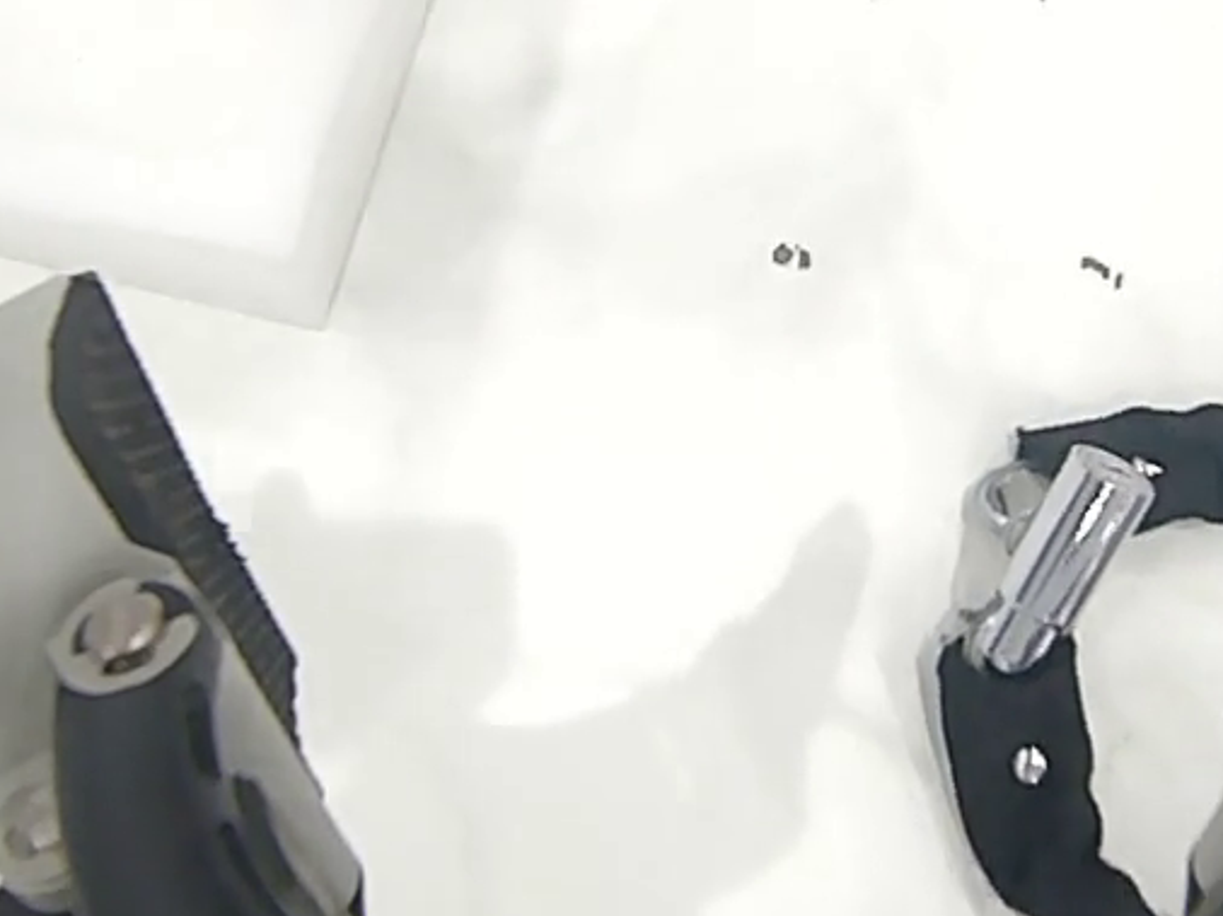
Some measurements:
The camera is 26 centimeters above the table.
